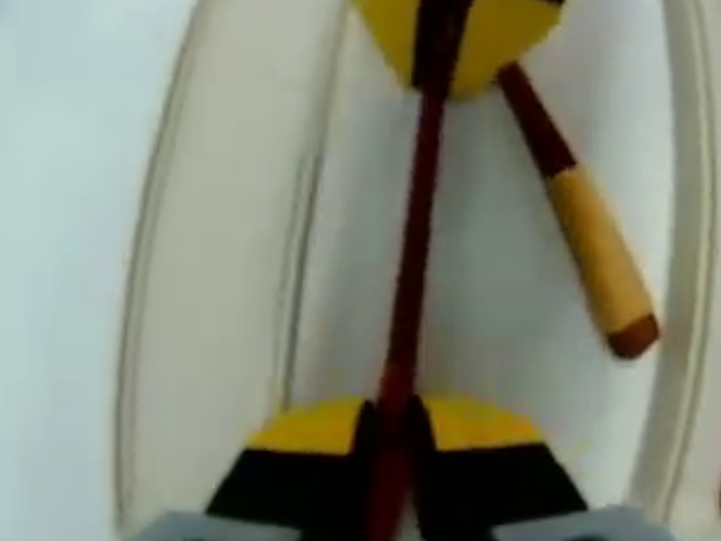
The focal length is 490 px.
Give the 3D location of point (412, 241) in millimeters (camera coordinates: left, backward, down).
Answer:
(-14, -128, -8)

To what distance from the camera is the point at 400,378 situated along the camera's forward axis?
0.125 meters

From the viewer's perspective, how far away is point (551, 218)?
0.416 ft

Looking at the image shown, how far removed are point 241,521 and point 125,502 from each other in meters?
0.103

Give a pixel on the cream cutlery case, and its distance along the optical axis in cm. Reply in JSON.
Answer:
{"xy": [165, 308], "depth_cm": 14.1}

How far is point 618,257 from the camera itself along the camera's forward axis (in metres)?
0.117

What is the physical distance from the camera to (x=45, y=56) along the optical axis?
16.3 centimetres

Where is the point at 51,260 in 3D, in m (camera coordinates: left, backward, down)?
(0.112, -0.151, 0.001)

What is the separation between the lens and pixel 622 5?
0.128 m

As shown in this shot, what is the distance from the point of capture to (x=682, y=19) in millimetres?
123

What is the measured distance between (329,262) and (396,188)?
0.092 ft

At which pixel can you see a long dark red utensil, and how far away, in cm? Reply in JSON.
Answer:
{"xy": [419, 193], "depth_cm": 12.8}

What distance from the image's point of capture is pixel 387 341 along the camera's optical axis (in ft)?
0.429

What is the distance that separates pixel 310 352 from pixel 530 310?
6.1 centimetres

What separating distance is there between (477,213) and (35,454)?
182 mm

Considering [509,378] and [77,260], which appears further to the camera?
[77,260]

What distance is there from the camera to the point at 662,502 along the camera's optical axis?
4.45 inches
